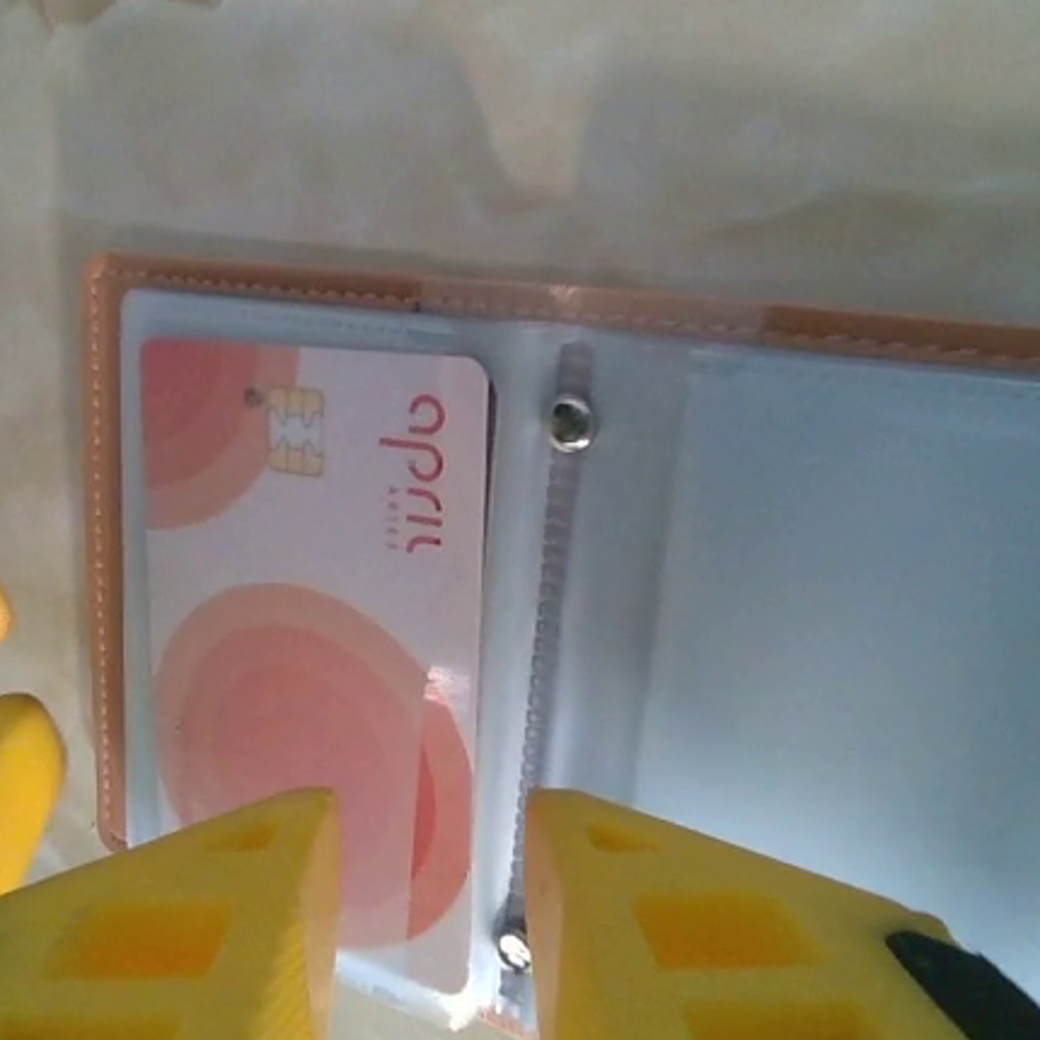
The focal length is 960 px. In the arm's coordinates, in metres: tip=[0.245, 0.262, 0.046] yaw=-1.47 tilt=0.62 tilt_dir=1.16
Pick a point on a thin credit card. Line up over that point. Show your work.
Thin credit card: pixel (313, 477)
Going straight down, the gripper lands at: (552, 733)
Gap right in the image ≈ -0.033 m
Gap up in the image ≈ 0.029 m
Image right, in the arm's axes = (cos(yaw), sin(yaw)) = (cos(-1.47), sin(-1.47)) = (0.101, -0.995)
Image up, in the arm's axes = (-sin(yaw), cos(yaw)) = (0.995, 0.101)
Move = gap right × image right + gap up × image up = -0.033 × (0.101, -0.995) + 0.029 × (0.995, 0.101) = (0.026, 0.036) m
Goal = tip + move = (0.245, 0.262) + (0.026, 0.036) = (0.271, 0.298) m
Distance to move = √(0.026² + 0.036²) = 0.044 m
Lined up already (within 0.02 m)? 0.044 ≥ 0.02, so no
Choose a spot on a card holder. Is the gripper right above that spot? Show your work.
Card holder: pixel (823, 564)
Going straight down, the gripper lands at: (552, 733)
Gap right in the image ≈ 0.030 m
Gap up in the image ≈ 0.024 m
Image right, in the arm's axes = (cos(yaw), sin(yaw)) = (cos(-1.47), sin(-1.47)) = (0.101, -0.995)
Image up, in the arm's axes = (-sin(yaw), cos(yaw)) = (0.995, 0.101)
Move = gap right × image right + gap up × image up = 0.030 × (0.101, -0.995) + 0.024 × (0.995, 0.101) = (0.027, -0.027) m
Goal = tip + move = (0.245, 0.262) + (0.027, -0.027) = (0.272, 0.235) m
Distance to move = √(0.027² + (-0.027)²) = 0.038 m
Lined up (within 0.02 m)? 0.038 ≥ 0.02, so no
